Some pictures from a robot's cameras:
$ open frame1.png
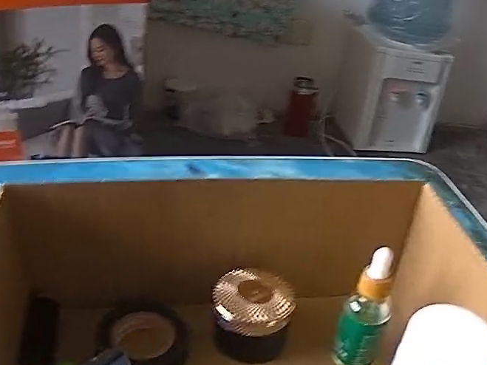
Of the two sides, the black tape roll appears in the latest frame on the left.
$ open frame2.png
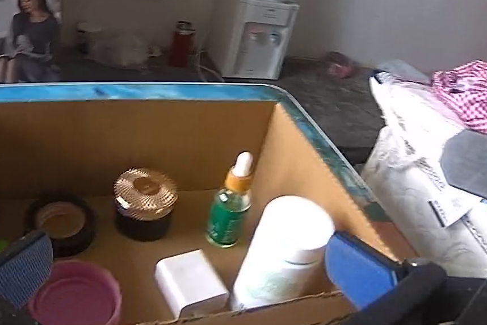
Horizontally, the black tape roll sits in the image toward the left.
